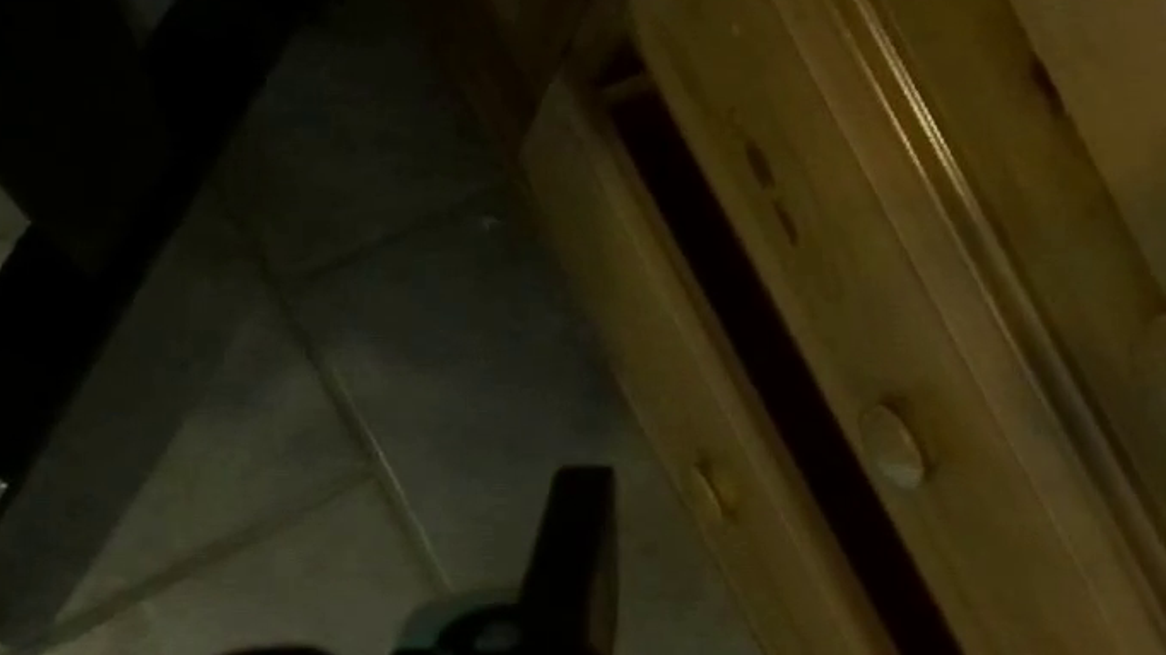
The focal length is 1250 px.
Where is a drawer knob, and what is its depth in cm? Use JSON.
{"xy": [898, 460], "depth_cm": 62.8}
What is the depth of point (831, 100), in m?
0.530
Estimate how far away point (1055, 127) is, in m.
0.424
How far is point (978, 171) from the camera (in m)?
0.476
